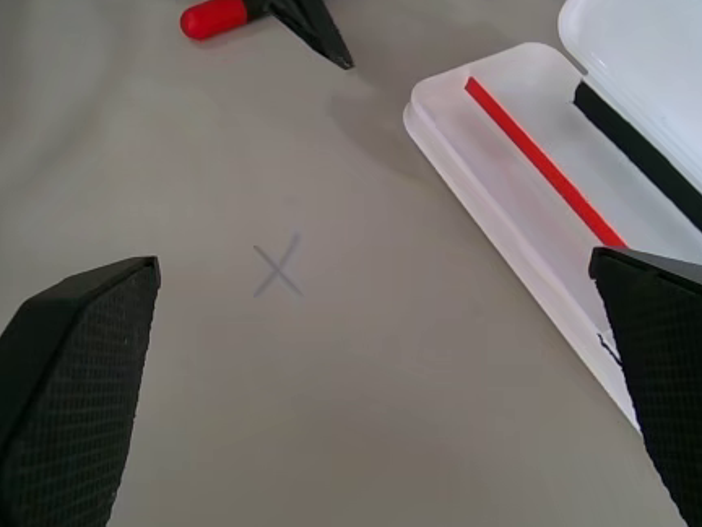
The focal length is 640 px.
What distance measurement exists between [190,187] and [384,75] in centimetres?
11.5

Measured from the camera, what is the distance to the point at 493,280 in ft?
0.874

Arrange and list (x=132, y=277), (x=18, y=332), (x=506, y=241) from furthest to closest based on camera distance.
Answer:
(x=506, y=241), (x=132, y=277), (x=18, y=332)

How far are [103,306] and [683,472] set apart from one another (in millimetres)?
74

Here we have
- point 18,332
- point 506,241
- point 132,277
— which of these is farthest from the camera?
point 506,241

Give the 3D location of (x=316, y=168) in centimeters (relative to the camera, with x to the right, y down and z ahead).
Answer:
(-1.6, -4.4, 29.1)

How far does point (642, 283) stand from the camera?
9.1 centimetres

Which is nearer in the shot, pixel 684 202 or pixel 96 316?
pixel 96 316

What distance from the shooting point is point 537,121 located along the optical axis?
0.994 ft

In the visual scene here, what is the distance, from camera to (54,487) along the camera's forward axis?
6.5 centimetres

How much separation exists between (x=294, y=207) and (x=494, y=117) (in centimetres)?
10.3

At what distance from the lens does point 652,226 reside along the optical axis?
274 mm

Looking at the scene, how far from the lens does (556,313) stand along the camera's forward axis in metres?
0.259

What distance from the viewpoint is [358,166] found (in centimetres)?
29.2

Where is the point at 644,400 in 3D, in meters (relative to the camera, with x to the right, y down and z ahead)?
(0.040, 0.019, 0.090)

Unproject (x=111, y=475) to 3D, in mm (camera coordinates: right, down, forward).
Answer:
(-30, 27, 81)

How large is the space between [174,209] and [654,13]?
221 mm

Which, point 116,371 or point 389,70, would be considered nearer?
point 116,371

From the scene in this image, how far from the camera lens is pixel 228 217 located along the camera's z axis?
276mm

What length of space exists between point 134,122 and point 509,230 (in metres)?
0.181

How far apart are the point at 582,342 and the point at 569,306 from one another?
14mm

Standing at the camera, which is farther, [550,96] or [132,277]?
[550,96]

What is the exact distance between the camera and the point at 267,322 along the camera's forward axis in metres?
0.252
